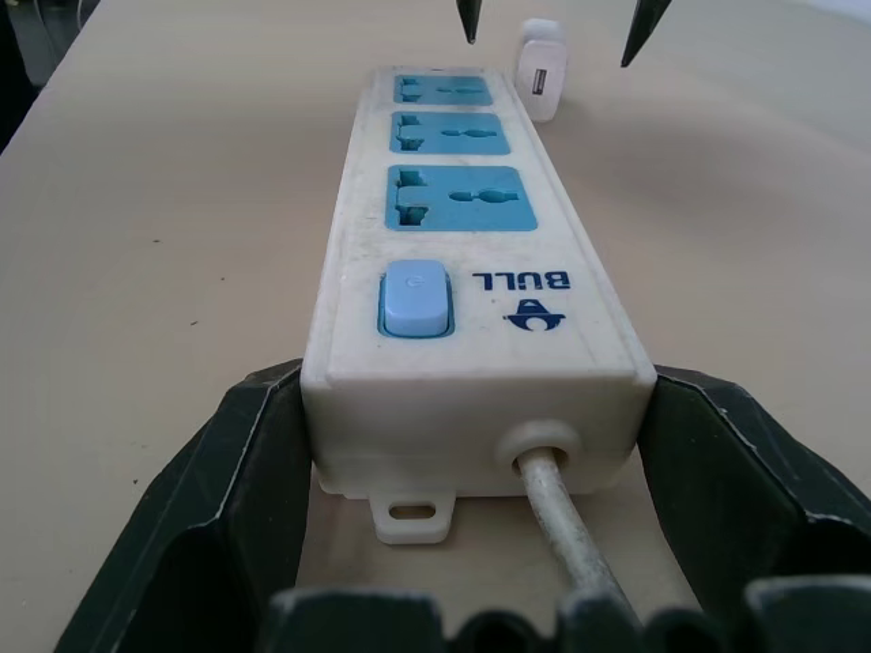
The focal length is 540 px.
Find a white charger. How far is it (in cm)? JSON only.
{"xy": [542, 57], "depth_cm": 21.0}
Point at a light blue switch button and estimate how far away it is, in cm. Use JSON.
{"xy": [415, 285], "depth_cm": 8.9}
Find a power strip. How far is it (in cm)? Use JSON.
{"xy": [472, 343], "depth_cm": 8.4}
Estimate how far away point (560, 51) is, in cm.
20.8
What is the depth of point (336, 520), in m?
0.097
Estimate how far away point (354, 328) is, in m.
0.086
